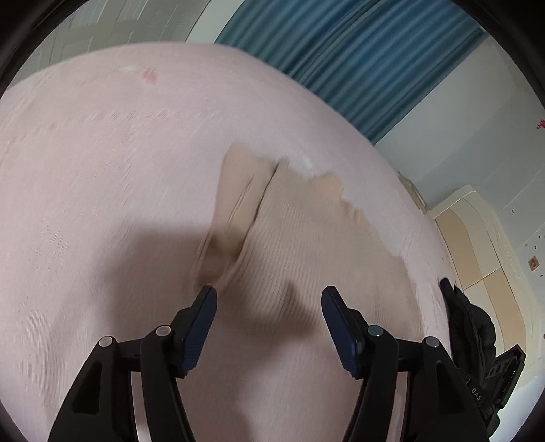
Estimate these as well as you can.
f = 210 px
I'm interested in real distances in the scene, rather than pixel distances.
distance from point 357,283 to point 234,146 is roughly 259 mm
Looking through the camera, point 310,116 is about 652 mm away.
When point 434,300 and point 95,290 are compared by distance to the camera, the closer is point 95,290.
